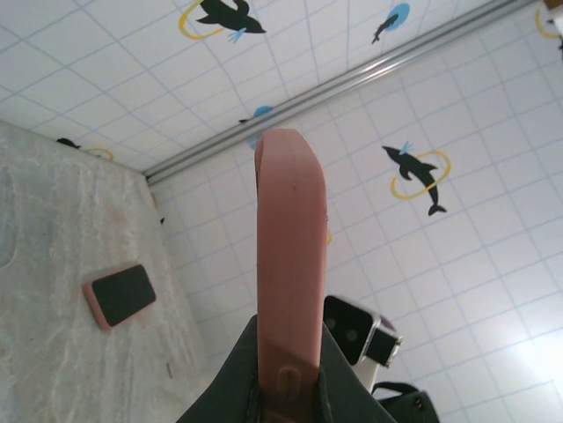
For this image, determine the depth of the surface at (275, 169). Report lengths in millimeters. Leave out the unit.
60

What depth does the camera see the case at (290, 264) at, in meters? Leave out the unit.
0.058

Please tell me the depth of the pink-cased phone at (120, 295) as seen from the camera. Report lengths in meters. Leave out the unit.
0.518

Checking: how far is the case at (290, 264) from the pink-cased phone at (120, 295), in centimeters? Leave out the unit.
53.2

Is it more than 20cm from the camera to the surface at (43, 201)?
Yes

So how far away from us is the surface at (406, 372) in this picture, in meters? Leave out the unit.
0.714

